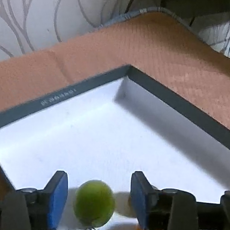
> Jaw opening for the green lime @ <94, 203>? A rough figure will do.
Something like 3 centimeters.
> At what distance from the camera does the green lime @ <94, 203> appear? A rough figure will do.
Close to 17 centimeters.
